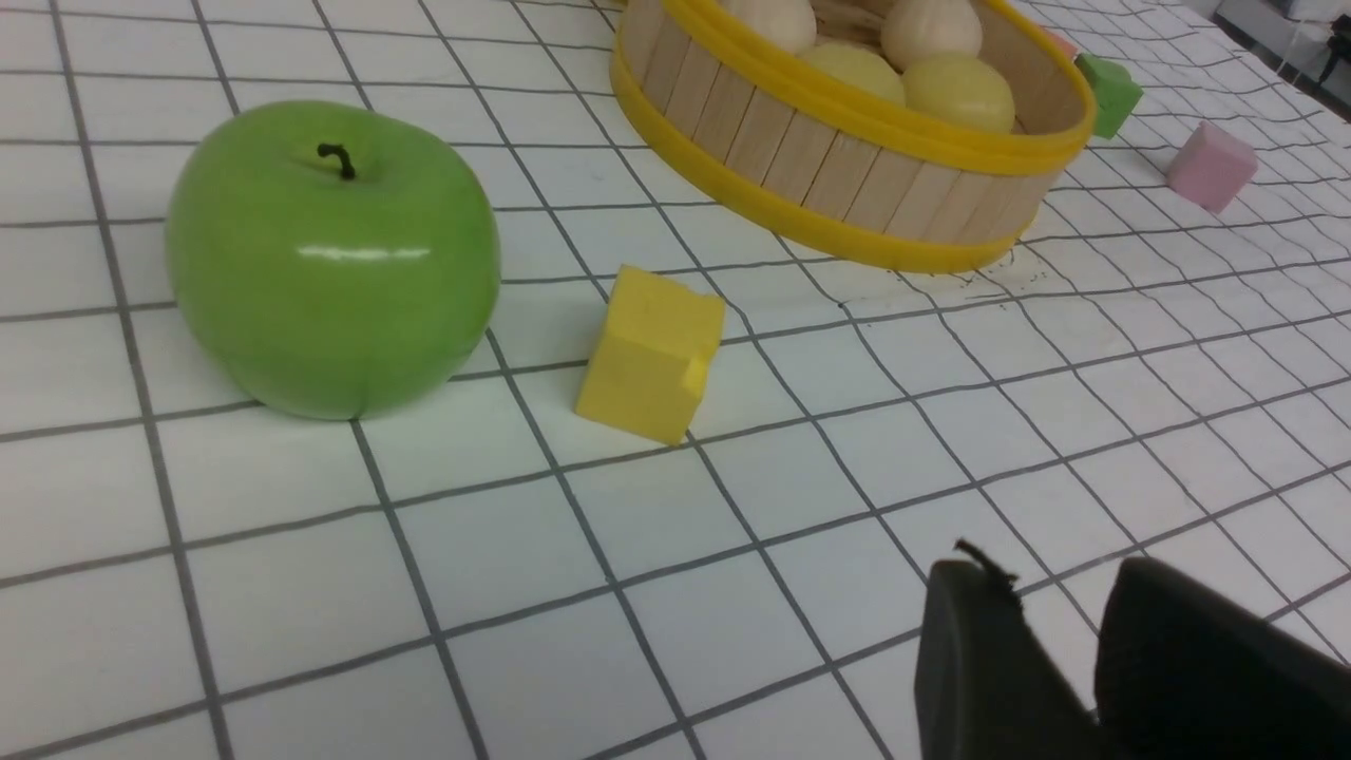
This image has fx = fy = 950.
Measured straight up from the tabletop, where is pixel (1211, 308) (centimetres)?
0.0 centimetres.
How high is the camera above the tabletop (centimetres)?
20.4 centimetres.
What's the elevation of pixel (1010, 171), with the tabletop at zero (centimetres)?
5.1 centimetres.
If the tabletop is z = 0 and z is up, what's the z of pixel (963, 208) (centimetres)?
3.3 centimetres.
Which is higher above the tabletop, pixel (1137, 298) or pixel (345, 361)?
Pixel (345, 361).
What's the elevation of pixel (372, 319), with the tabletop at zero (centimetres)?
4.5 centimetres.
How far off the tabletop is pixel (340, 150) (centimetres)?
6.9 centimetres.
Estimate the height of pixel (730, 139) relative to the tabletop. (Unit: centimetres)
2.4 centimetres.
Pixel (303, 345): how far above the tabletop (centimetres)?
3.6 centimetres.
